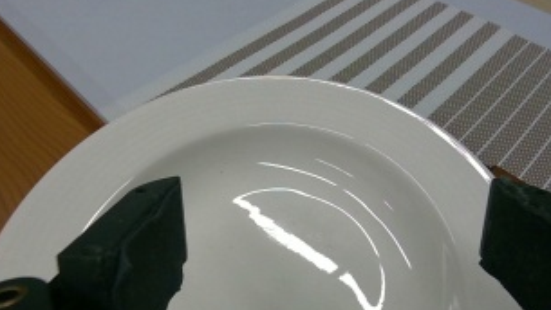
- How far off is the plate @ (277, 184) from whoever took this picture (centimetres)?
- about 20 centimetres
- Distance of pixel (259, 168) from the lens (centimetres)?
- about 20 centimetres
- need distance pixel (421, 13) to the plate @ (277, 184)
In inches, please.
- about 8 inches
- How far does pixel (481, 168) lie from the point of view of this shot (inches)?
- about 7 inches
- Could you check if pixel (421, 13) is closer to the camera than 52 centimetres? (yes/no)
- yes
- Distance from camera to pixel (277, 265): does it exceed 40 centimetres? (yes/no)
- no
